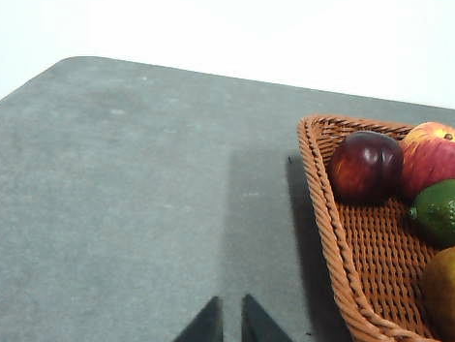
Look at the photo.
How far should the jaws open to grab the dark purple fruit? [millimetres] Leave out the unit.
59
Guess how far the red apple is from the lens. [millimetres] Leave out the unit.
368
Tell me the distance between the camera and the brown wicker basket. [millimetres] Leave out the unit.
200
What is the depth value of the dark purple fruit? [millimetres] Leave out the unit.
364
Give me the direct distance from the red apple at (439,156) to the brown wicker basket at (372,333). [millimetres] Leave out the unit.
223
